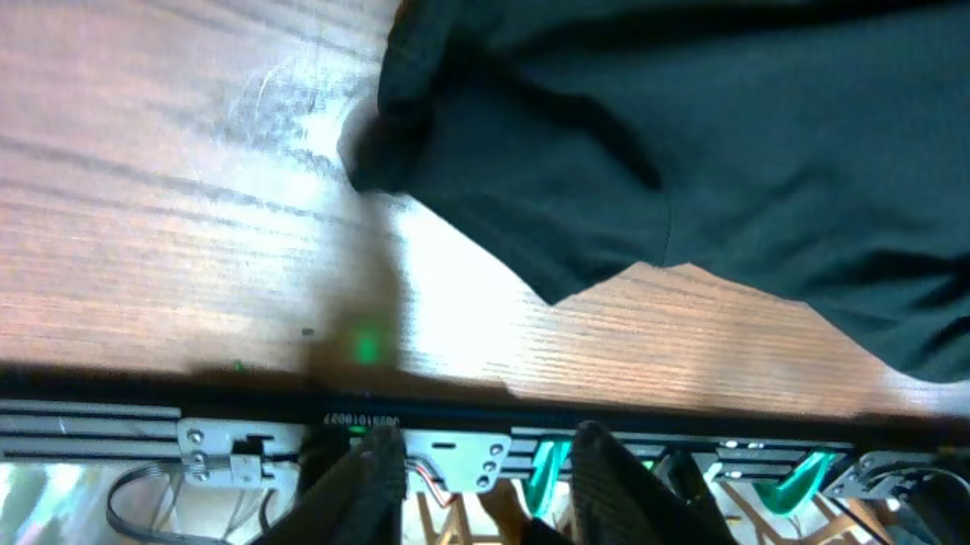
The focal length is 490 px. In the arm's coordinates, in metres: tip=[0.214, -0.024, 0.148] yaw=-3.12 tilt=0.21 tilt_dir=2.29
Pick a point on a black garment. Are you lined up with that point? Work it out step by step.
Black garment: pixel (729, 135)
Spot straight below the gripper: (441, 154)
Gap right in the picture ≈ 0.140 m
Gap up in the picture ≈ 0.000 m
Picture right, in the arm's axes = (cos(yaw), sin(yaw)) = (cos(-3.12), sin(-3.12)) = (-1.000, -0.022)
Picture up, in the arm's axes = (-sin(yaw), cos(yaw)) = (0.022, -1.000)
Move = gap right × picture right + gap up × picture up = 0.140 × (-1.000, -0.022) + 0.000 × (0.022, -1.000) = (-0.140, -0.003) m
Target = tip + move = (0.214, -0.024) + (-0.140, -0.003) = (0.074, -0.027) m
Length of the move = √((-0.140)² + (-0.003)²) = 0.140 m
Lined up (within 0.02 m)? 0.140 ≥ 0.02, so no
